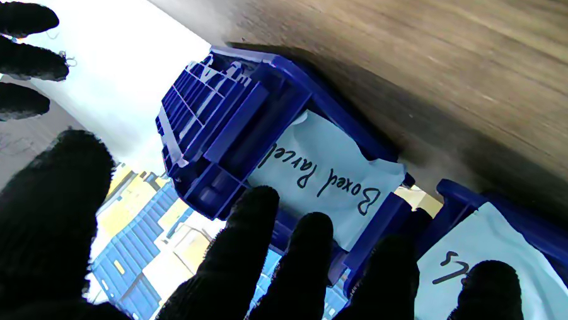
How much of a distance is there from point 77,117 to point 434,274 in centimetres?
78.5

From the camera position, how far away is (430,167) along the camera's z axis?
0.29 m

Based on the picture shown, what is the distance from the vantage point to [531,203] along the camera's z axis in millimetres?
209

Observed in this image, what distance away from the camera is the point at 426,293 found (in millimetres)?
226

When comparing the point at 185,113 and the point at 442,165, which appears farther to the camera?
the point at 185,113

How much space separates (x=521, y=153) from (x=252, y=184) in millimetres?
191

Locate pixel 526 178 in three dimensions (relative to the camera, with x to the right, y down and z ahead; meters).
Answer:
(0.127, 0.009, 0.181)

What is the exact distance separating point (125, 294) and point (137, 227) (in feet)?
0.36

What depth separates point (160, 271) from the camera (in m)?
0.57

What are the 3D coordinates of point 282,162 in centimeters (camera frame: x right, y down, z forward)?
(-0.1, 0.2, 29.6)

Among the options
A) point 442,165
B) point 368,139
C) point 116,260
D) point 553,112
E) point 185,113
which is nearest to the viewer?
point 553,112

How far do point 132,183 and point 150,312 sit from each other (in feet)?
0.79

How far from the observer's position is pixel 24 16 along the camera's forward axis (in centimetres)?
20.0

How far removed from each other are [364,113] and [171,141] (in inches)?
7.16

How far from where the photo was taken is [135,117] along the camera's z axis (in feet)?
2.33

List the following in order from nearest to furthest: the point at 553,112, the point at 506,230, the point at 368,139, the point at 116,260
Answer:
the point at 553,112 → the point at 506,230 → the point at 368,139 → the point at 116,260

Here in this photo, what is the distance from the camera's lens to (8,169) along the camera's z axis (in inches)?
30.61

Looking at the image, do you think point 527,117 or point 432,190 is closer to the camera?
point 527,117

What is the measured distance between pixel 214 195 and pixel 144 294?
383 millimetres

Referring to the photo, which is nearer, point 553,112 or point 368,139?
point 553,112

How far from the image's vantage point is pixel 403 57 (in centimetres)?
15.6

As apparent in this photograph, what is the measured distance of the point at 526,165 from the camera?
16.7 centimetres

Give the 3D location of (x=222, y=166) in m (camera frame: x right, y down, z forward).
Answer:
(-0.047, 0.004, 0.262)
